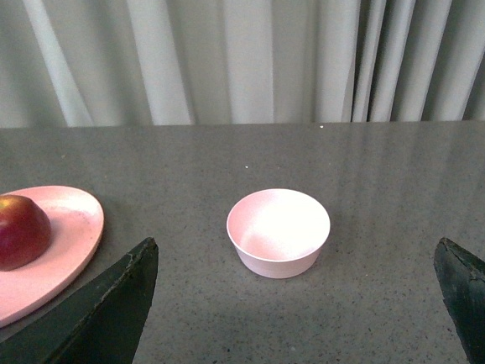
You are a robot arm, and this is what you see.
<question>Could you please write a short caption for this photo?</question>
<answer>Pink dishware and a piece of fruit sit on a dark grey table in front of pale curtains.</answer>
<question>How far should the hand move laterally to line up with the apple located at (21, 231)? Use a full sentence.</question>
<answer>The lateral shift required before the jaws line up with the apple located at (21, 231) is 290 mm to the left.</answer>
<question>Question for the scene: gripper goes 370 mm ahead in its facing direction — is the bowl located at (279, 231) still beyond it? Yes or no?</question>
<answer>no</answer>
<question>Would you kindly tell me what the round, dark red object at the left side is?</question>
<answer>It looks like a red apple.</answer>
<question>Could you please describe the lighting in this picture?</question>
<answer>Soft and fairly even.</answer>
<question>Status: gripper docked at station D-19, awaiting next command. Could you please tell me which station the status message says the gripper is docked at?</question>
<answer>Station D-19.</answer>
